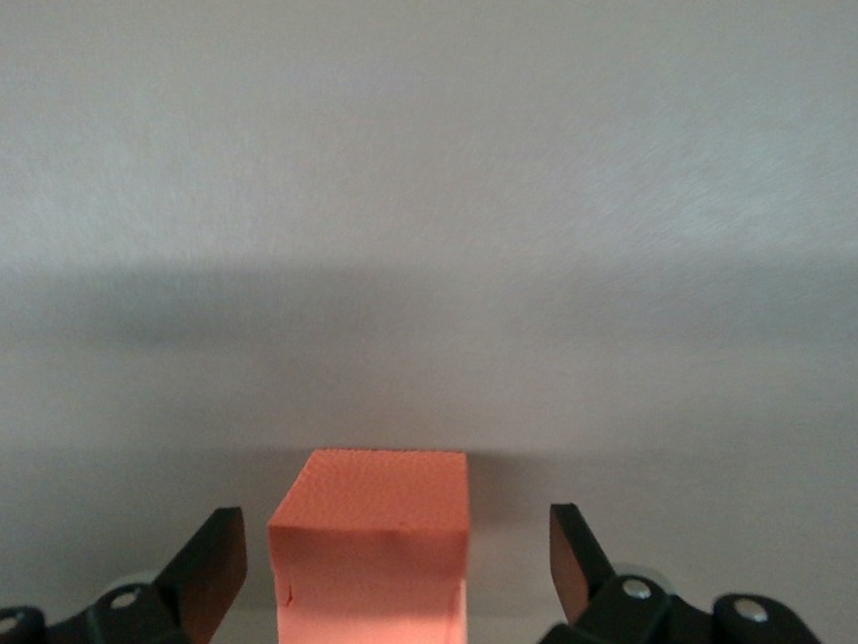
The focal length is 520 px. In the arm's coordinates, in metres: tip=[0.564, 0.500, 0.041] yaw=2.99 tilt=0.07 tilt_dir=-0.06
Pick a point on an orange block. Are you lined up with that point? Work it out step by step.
Orange block: pixel (370, 526)
Going straight down, the gripper lands at: (398, 513)
Offset right in the image ≈ -0.003 m
Offset up in the image ≈ 0.010 m, ignoring height (the point only appears below the landing spot because of the viewpoint)
Image right, in the arm's axes = (cos(yaw), sin(yaw)) = (cos(2.99), sin(2.99)) = (-0.989, 0.151)
Image up, in the arm's axes = (-sin(yaw), cos(yaw)) = (-0.151, -0.989)
Move = offset right · image right + offset up · image up = -0.003 · (-0.989, 0.151) + 0.010 · (-0.151, -0.989) = (0.001, -0.010) m
Target = tip + move = (0.564, 0.500) + (0.001, -0.010) = (0.565, 0.490) m
Length of the move = √(0.001² + (-0.010)²) = 0.010 m
Lined up (within 0.02 m)? 0.010 < 0.02, so yes
